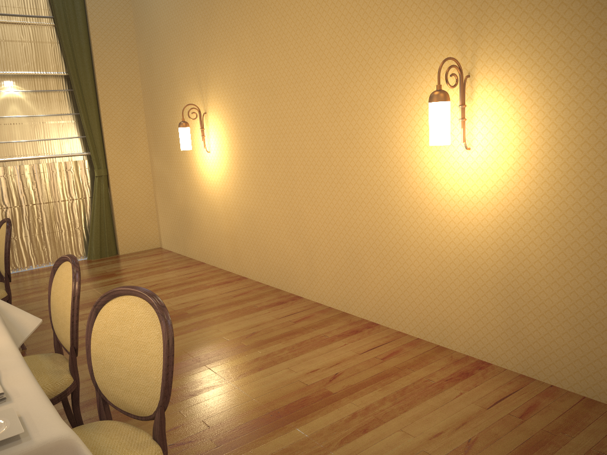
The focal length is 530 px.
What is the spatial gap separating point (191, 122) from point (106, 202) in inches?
69.7

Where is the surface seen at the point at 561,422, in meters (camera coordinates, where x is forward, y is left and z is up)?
(2.51, -1.23, -0.93)

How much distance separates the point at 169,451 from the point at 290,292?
7.88ft

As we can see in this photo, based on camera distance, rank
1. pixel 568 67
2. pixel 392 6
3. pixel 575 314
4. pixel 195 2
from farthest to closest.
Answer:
pixel 195 2
pixel 392 6
pixel 575 314
pixel 568 67

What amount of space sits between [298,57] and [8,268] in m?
2.66

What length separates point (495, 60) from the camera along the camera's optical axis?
111 inches

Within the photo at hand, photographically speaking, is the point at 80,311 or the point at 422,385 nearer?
the point at 422,385

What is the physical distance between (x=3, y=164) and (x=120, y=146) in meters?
1.33

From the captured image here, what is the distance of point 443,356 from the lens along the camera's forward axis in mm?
3292

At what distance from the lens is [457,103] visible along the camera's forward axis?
10.0ft

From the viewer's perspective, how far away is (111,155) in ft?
21.9

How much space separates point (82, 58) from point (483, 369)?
573 cm

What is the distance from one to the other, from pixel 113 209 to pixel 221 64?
2.71 m

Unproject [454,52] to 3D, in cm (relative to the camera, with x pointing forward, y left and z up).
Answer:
(301, -87, 100)

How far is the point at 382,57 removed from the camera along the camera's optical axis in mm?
3450

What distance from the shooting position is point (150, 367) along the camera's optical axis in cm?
175

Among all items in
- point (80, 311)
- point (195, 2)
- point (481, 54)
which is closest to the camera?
point (481, 54)

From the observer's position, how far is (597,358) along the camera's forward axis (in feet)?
8.68

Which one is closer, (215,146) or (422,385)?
(422,385)

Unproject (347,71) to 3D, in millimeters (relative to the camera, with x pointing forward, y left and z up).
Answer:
(3733, -314, 1105)

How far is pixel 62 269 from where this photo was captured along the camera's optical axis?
2.47m

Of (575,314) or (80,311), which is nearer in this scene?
(575,314)

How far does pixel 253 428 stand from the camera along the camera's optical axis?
8.64 feet
